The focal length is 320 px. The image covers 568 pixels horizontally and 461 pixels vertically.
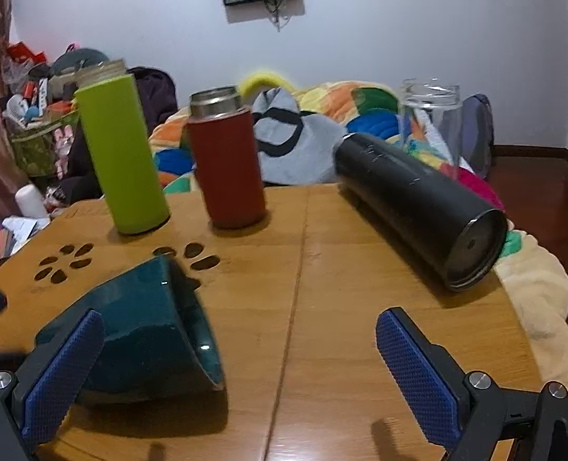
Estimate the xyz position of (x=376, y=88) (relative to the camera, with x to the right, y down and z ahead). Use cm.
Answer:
(29.1, -42.1, 89.3)

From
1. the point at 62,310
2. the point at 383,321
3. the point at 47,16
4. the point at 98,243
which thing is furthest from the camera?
the point at 47,16

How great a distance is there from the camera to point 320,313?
209mm

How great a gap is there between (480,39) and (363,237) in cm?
188.6

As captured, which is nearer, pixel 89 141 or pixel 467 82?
pixel 89 141

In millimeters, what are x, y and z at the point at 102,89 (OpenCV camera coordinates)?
(-163, -130, 244)

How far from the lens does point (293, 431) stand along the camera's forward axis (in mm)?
140

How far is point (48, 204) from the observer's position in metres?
0.944

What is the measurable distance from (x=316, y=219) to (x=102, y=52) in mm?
2002

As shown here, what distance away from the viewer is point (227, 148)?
0.882 ft

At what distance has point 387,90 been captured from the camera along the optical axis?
913mm

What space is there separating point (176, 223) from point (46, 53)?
2.238 metres

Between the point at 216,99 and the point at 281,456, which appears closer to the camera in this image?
the point at 281,456

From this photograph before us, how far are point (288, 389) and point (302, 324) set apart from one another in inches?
1.92

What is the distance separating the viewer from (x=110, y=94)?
25.0 centimetres

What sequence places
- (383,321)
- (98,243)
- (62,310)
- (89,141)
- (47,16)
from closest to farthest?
(383,321) → (62,310) → (89,141) → (98,243) → (47,16)

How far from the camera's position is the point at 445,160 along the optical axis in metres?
0.289

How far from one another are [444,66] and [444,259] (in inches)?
71.54

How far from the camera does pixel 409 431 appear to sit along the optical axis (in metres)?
0.132

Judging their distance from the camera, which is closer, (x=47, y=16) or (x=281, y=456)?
(x=281, y=456)

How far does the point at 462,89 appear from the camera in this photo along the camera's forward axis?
1570 millimetres

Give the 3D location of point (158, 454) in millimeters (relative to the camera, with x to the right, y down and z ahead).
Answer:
(-58, 114, 125)

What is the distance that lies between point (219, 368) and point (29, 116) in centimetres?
206.3
